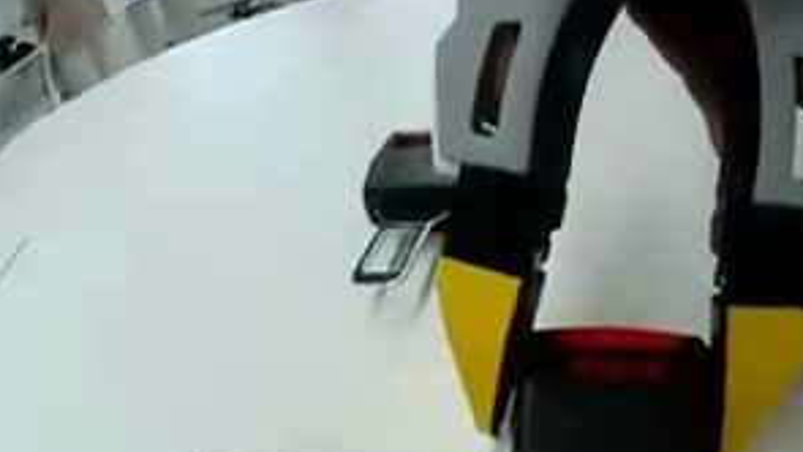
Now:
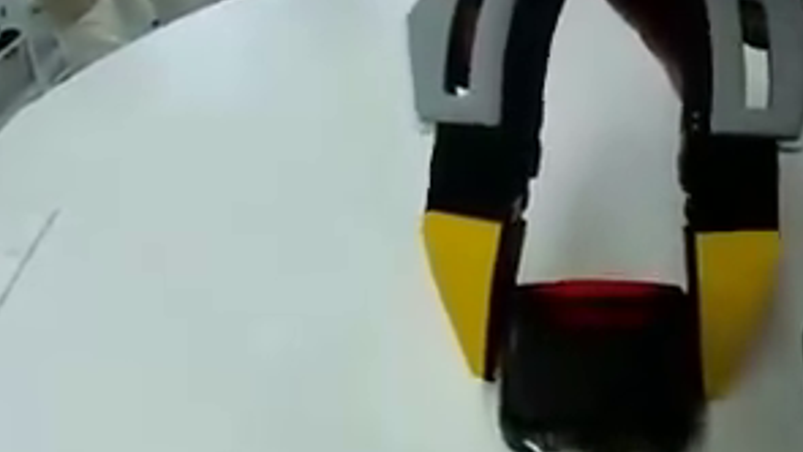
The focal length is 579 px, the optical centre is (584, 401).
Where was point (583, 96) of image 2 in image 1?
hidden
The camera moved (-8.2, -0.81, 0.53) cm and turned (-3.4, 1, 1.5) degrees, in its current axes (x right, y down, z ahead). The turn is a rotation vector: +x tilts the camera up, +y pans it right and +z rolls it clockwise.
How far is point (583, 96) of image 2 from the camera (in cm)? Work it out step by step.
Match in image 1: hidden, so can't triangulate
Estimated depth ~ 25.6 cm
